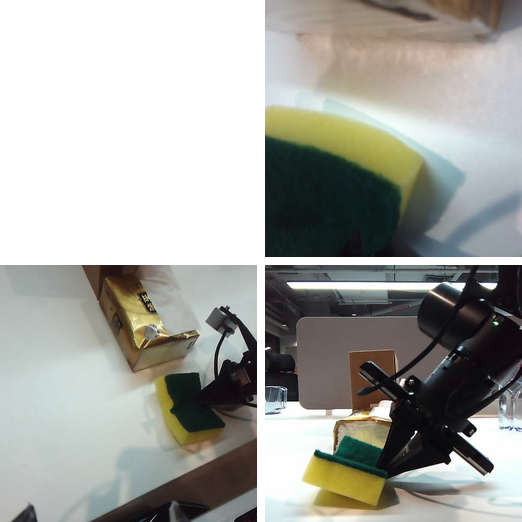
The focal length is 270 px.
How much more forward travel do the fingers need to be level with the tissue pack at (142,327)? (Unit: mm) Answer: 319
Where does the tissue pack at (142,327) sit laterally compared with the fingertips? (Unit: mm) Use signs: + is right. Answer: +24
